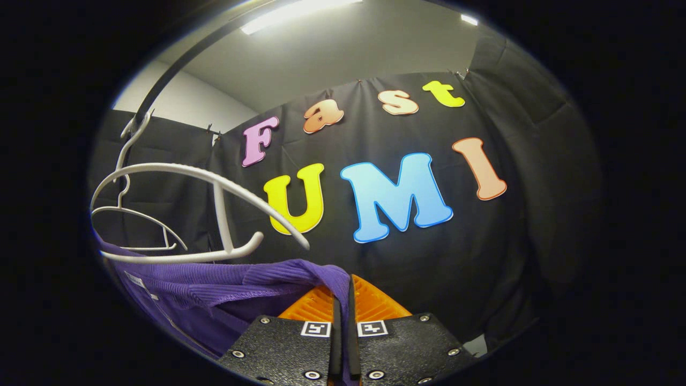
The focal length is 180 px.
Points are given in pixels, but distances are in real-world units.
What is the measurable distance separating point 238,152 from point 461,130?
1.21 meters

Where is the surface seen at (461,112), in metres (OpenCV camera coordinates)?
(0.557, -0.455, 0.581)

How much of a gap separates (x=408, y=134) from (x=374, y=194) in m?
0.32

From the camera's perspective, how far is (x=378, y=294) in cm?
10.5

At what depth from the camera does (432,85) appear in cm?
66.8

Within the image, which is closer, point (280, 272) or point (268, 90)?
point (280, 272)

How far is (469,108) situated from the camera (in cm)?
57.2

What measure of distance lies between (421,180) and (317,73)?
2.25 m

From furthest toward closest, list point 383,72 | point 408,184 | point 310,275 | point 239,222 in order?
1. point 383,72
2. point 239,222
3. point 408,184
4. point 310,275

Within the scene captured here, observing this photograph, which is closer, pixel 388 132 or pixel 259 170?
pixel 388 132

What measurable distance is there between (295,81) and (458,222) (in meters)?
2.52

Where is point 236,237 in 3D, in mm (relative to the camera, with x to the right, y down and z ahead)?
(-521, 220, 692)

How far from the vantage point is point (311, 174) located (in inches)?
27.78

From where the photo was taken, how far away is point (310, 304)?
92mm

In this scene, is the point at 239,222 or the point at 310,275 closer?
the point at 310,275

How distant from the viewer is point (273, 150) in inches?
32.15

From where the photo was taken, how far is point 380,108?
706 mm

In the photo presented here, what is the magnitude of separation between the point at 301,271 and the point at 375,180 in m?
0.51

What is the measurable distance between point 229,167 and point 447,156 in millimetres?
1151

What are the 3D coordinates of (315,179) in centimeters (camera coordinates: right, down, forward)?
(-11.5, -8.2, 69.2)

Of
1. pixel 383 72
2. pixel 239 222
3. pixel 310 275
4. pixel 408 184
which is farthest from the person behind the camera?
pixel 383 72

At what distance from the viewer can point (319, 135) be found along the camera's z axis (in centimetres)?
75.6

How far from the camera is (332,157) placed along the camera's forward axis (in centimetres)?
69.3
